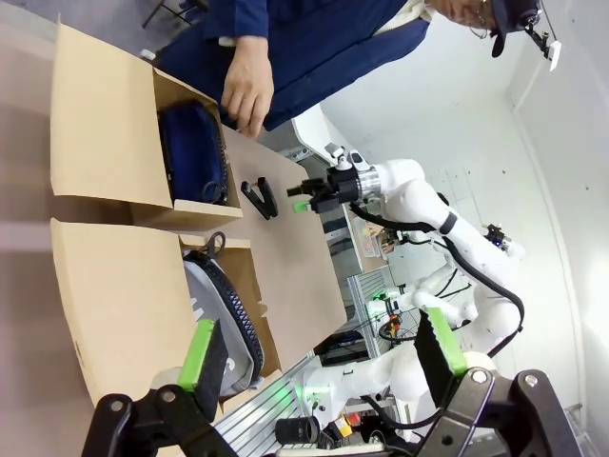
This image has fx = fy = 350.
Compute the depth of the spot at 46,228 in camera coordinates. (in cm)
About 32.9 centimeters.
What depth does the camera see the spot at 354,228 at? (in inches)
About 83.6 inches.
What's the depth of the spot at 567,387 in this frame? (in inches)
About 98.2 inches.
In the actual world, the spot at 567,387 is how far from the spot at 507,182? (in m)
About 2.213 meters.
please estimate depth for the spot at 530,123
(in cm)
About 289.9 centimeters.
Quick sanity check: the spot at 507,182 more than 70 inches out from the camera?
Yes.
